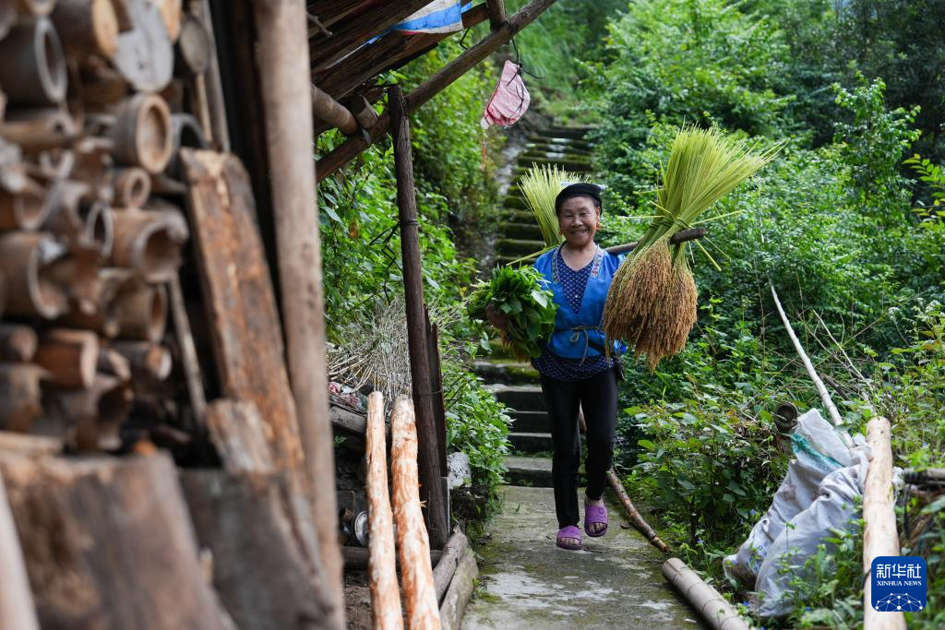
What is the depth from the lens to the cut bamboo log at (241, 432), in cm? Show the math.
Opposite edges: (227, 398), (250, 474)
Actual span across the view ≈ 13.6 cm
Span in pixels = √((250 - 227)² + (474 - 398)²) = 79 px
Focal length ≈ 870 px
Depth = focal length × actual span / span in pixels = 870 × 13.6 / 79 = 149.8 cm
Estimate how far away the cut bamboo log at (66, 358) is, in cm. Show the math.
Opposite edges: (33, 359), (98, 359)
Actual span across the view ≈ 9.6 cm
Span in pixels = 98 - 33 = 65 px
Depth = focal length × actual span / span in pixels = 870 × 9.6 / 65 = 128.5 cm
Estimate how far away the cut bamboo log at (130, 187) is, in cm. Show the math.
Opposite edges: (132, 167), (132, 208)
Actual span across the view ≈ 6.6 cm
Span in pixels = 208 - 167 = 41 px
Depth = focal length × actual span / span in pixels = 870 × 6.6 / 41 = 140.0 cm
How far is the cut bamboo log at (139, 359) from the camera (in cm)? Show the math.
Opposite edges: (113, 347), (172, 362)
Actual span across the view ≈ 9.9 cm
Span in pixels = √((172 - 113)² + (362 - 347)²) = 61 px
Depth = focal length × actual span / span in pixels = 870 × 9.9 / 61 = 141.2 cm
